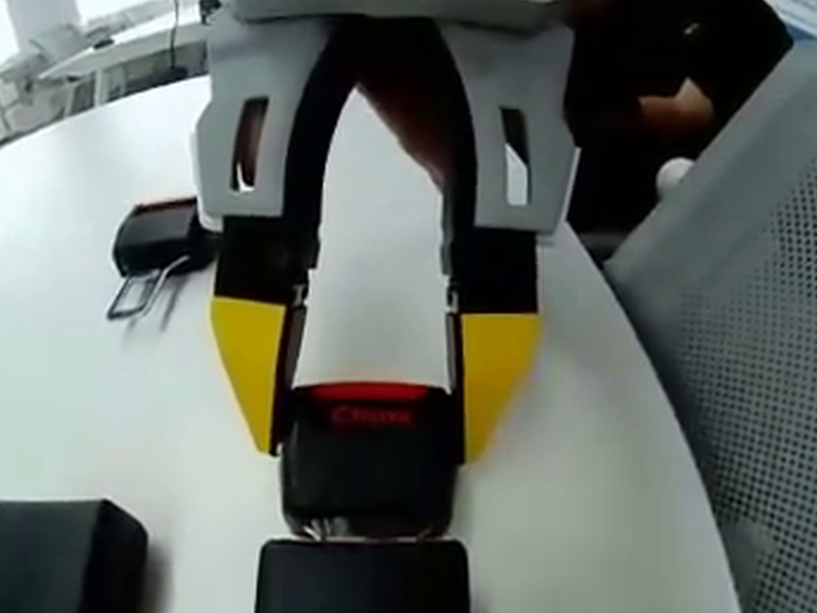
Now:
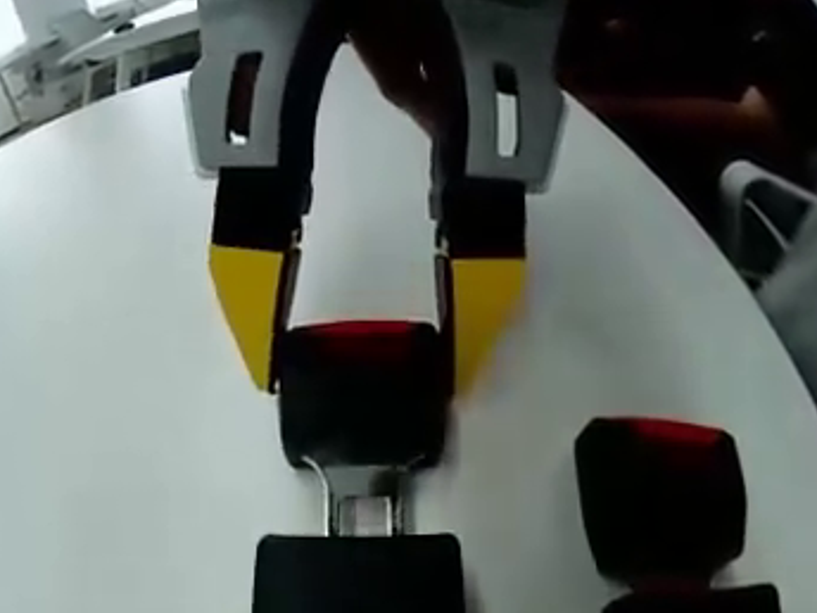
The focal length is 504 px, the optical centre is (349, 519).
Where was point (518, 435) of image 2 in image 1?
hidden
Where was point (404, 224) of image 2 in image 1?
hidden
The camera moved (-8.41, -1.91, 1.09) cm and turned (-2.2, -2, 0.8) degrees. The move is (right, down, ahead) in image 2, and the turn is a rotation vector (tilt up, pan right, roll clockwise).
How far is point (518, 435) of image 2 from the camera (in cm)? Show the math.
Same point in image 1: hidden, so can't triangulate
Depth: about 16.0 cm
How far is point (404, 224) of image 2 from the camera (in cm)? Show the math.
Same point in image 1: hidden, so can't triangulate
Depth: about 20.8 cm
